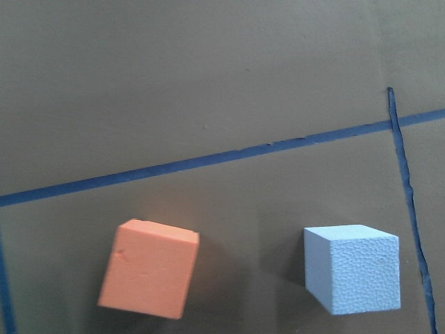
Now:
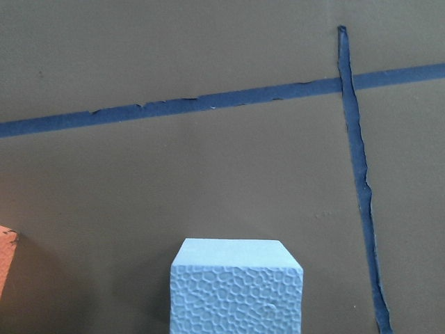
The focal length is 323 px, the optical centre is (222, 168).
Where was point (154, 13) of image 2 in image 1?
[274, 83]
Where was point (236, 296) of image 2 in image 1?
[365, 254]
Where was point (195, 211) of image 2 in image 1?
[308, 209]
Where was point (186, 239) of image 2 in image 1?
[305, 228]
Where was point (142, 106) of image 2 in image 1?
[271, 144]
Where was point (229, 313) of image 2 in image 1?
[362, 264]
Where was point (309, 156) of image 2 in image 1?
[375, 170]
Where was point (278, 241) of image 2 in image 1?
[362, 225]
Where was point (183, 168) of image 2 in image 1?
[299, 182]
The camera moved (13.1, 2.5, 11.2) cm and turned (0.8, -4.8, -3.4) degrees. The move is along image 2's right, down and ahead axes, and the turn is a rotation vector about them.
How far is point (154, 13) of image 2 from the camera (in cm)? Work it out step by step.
In image 1: (274, 83)
Lens distortion: small
With the camera's turn undone = (274, 83) rotated by (-0.8, 4.8, 3.4) degrees = (307, 90)
Parallax in x = 307 - 154 = 153 px
Pixels from centre = 307 - 222 = 85 px
Depth = (focal length * move right - pixels from centre * move ahead) / parallax = (323 * 13.1 - 85 * 11.2) / 153 = (4231.3 - 952) / 153 = 3279.3 / 153 = 21.4 cm
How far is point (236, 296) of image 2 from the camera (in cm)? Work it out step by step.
In image 1: (365, 254)
Lens distortion: small
With the camera's turn undone = (365, 254) rotated by (-0.8, 4.8, 3.4) degrees = (394, 272)
Parallax in x = 394 - 236 = 158 px
Pixels from centre = 394 - 222 = 172 px
Depth = (focal length * move right - pixels from centre * move ahead) / parallax = (323 * 13.1 - 172 * 11.2) / 158 = (4231.3 - 1926.4) / 158 = 2304.9 / 158 = 14.6 cm
